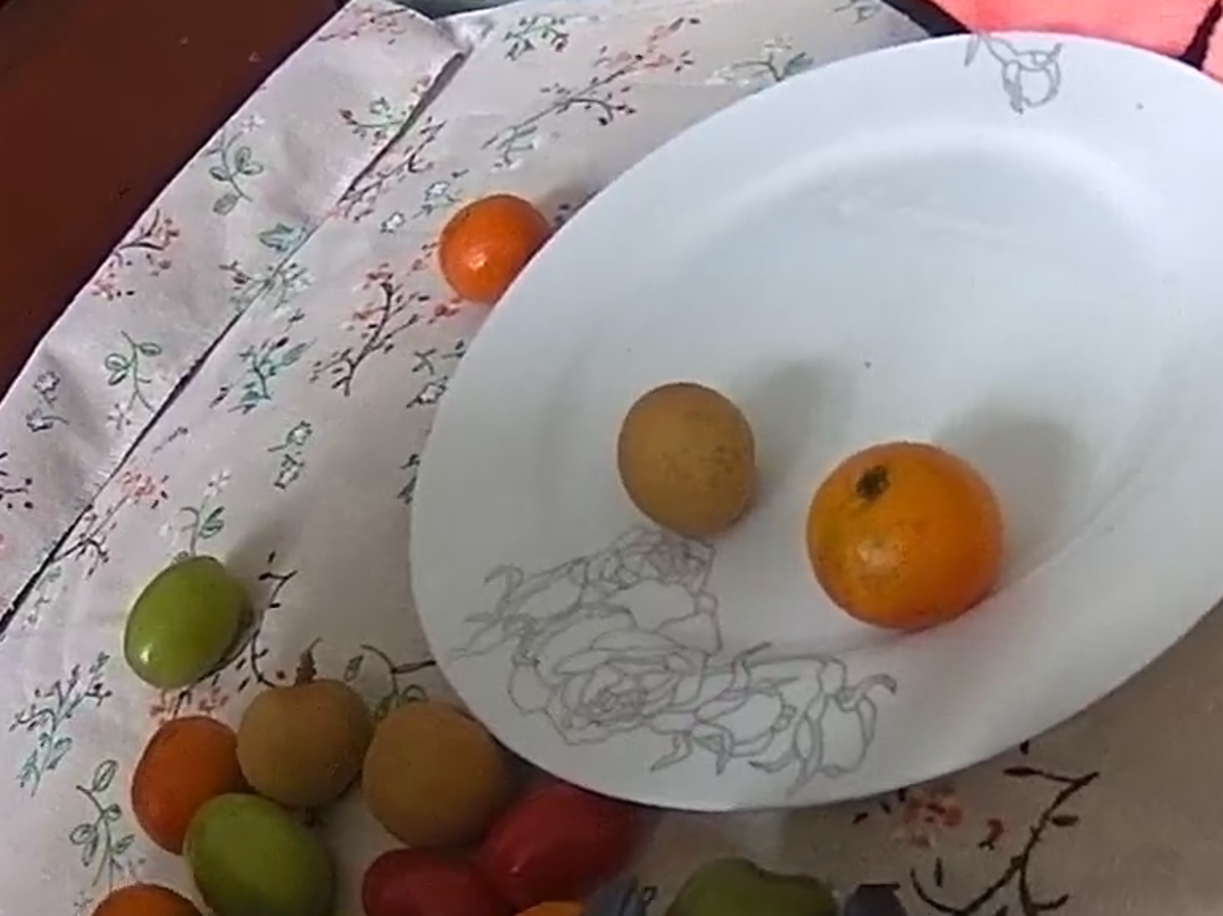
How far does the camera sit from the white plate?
Maybe 23 centimetres.
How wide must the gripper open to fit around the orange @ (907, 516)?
3 centimetres wide.
